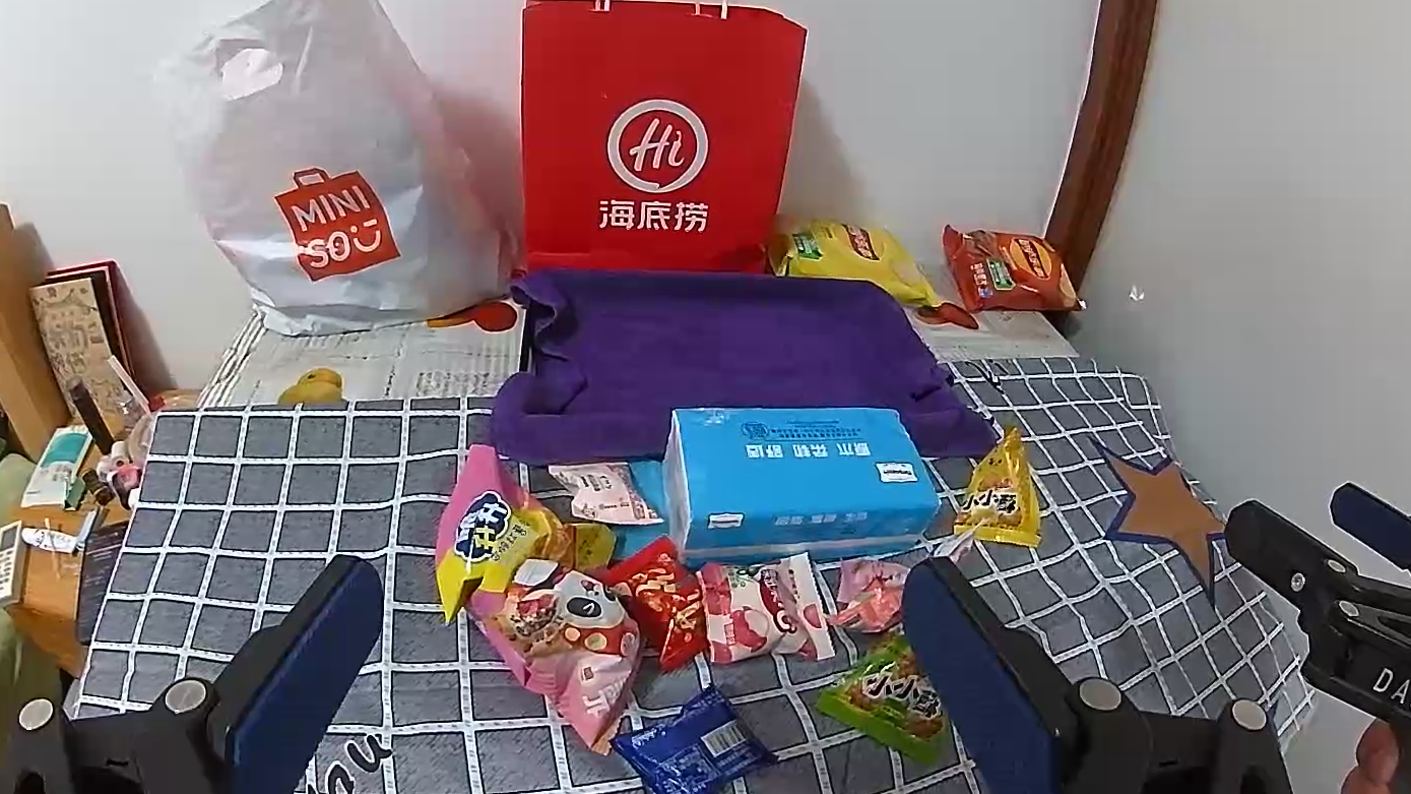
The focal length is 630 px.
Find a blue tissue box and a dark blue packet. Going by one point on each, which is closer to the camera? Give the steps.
Blue tissue box: at (793, 481), depth ≈ 34.1 cm
Dark blue packet: at (694, 750), depth ≈ 24.9 cm
Depths: 24.9 < 34.1
Closer to the camera: dark blue packet
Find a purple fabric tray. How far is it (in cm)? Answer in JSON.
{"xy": [717, 349], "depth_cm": 53.1}
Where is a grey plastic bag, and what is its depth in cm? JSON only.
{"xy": [321, 186], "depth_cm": 42.9}
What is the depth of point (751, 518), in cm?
32.8
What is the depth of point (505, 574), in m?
0.285
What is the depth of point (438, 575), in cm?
30.5
